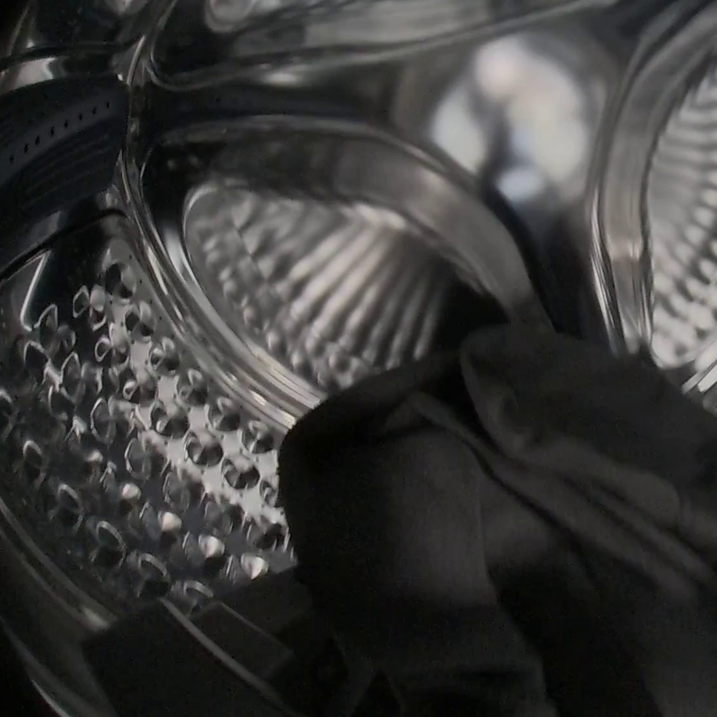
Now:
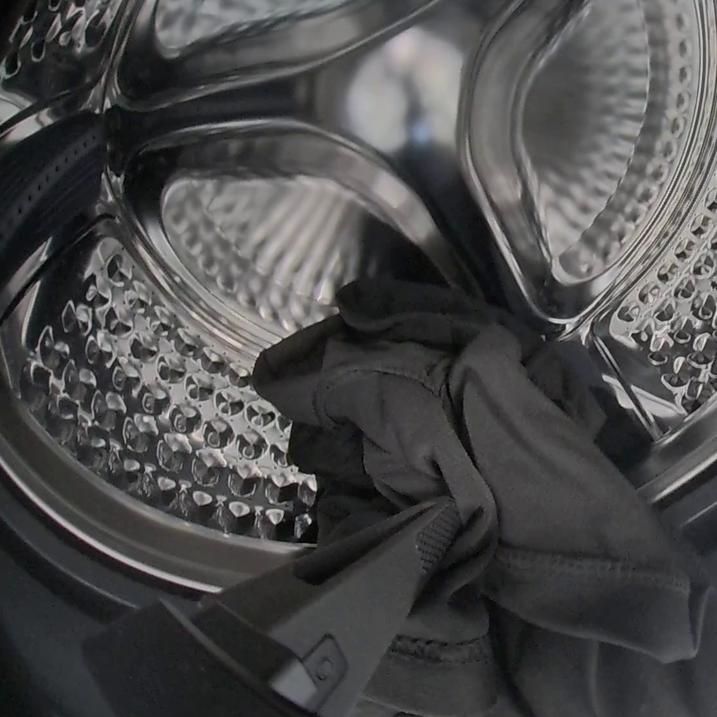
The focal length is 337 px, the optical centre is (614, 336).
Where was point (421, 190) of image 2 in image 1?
[516, 229]
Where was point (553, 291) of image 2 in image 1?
[646, 368]
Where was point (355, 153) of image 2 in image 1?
[438, 175]
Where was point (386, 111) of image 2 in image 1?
[487, 128]
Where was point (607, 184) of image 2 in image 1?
out of view
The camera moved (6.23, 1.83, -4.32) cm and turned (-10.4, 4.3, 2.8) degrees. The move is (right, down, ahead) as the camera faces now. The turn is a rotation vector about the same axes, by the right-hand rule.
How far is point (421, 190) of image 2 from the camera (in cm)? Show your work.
Match in image 1: (516, 229)
Lens distortion: too large to triangulate
Depth by eye ≈ 19.2 cm
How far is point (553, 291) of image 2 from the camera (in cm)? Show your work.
Match in image 1: (646, 368)
Lens distortion: small
Corrected for the turn = (646, 368) rotated by (10.4, -4.3, -2.8) degrees = (621, 306)
Shift in x = 621 − 553 = 68 px
Pixels from centre = 621 − 614 = 7 px
Depth = (focal length × move right − pixels from centre × move ahead) / shift = (337 × 6.23 − 7 × (-4.32)) / 68 = (2099.51 − (-30.24)) / 68 = 2129.75 / 68 = 31.3 cm
